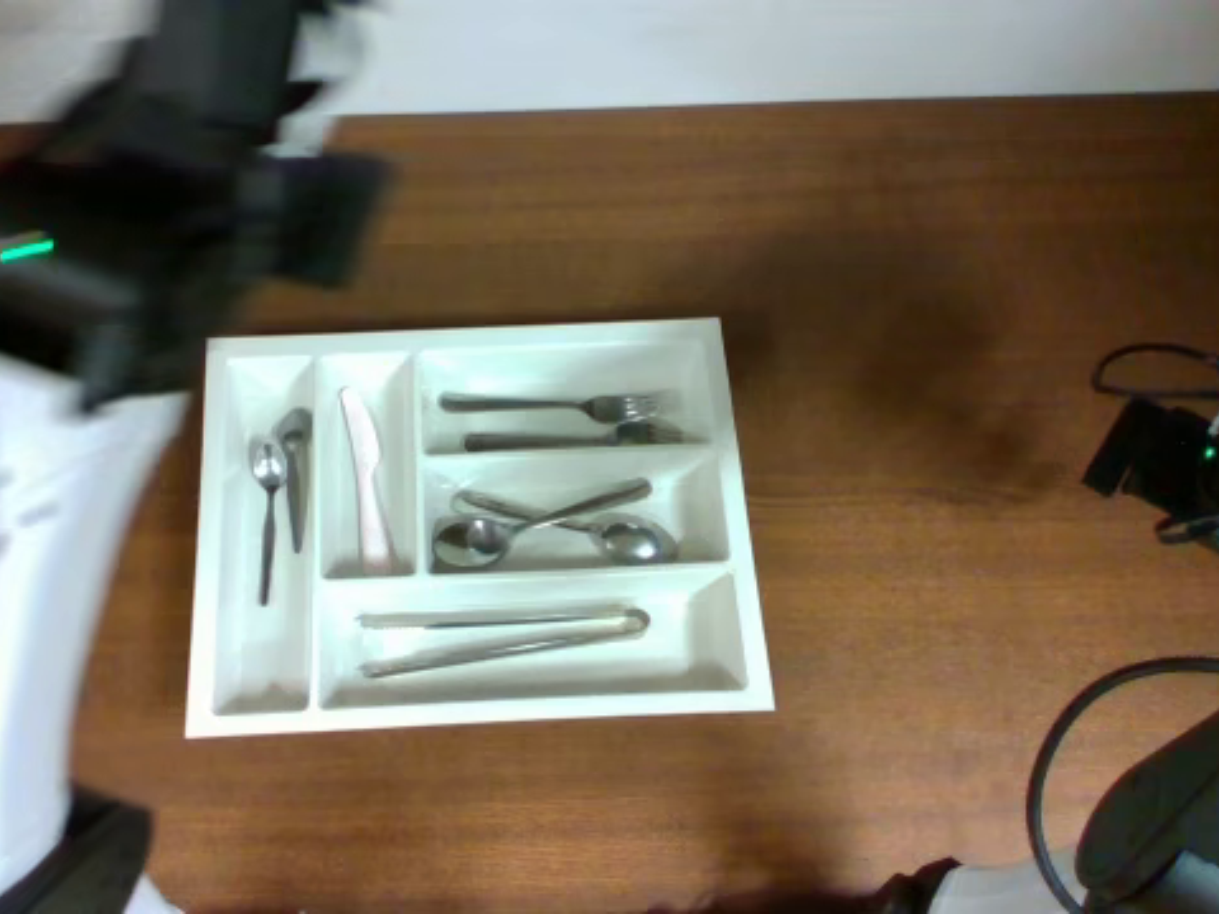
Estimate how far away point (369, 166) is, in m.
0.56
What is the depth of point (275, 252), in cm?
54.4
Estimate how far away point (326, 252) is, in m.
0.57
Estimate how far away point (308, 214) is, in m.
0.54
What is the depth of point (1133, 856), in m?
0.46
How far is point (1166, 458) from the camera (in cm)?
73.8
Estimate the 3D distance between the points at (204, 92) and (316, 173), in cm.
14.0
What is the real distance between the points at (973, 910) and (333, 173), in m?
0.52
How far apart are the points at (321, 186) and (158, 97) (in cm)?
14.2
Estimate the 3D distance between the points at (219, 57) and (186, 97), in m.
0.02
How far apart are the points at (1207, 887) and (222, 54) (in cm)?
48.4
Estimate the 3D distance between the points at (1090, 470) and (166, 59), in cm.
65.1
